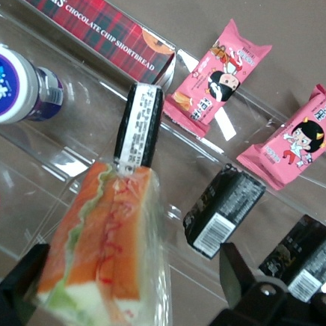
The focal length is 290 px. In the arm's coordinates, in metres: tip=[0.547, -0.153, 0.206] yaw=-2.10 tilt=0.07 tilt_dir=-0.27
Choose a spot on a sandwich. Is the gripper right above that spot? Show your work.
Sandwich: pixel (104, 244)
Going straight down, the gripper lands at: (137, 246)
Gap right in the picture ≈ -0.015 m
Gap up in the picture ≈ 0.008 m
Picture right, in the arm's axes = (cos(yaw), sin(yaw)) = (cos(-2.10), sin(-2.10)) = (-0.505, -0.863)
Picture up, in the arm's axes = (-sin(yaw), cos(yaw)) = (0.863, -0.505)
Move = gap right * picture right + gap up * picture up = -0.015 * (-0.505, -0.863) + 0.008 * (0.863, -0.505) = (0.014, 0.009) m
Target = tip + move = (0.547, -0.153) + (0.014, 0.009) = (0.561, -0.144) m
Distance to move = sqrt(0.014^2 + 0.009^2) = 0.017 m
Lined up (within 0.02 m)? 0.017 < 0.02, so yes
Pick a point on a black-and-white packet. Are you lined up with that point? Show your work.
Black-and-white packet: pixel (139, 123)
Going straight down, the gripper lands at: (137, 246)
Gap right in the picture ≈ -0.003 m
Gap up in the picture ≈ 0.067 m
Picture right, in the arm's axes = (cos(yaw), sin(yaw)) = (cos(-2.10), sin(-2.10)) = (-0.505, -0.863)
Picture up, in the arm's axes = (-sin(yaw), cos(yaw)) = (0.863, -0.505)
Move = gap right * picture right + gap up * picture up = -0.003 * (-0.505, -0.863) + 0.067 * (0.863, -0.505) = (0.059, -0.031) m
Target = tip + move = (0.547, -0.153) + (0.059, -0.031) = (0.606, -0.184) m
Distance to move = sqrt(0.059^2 + (-0.031)^2) = 0.067 m
Lined up (within 0.02 m)? 0.067 >= 0.02, so no
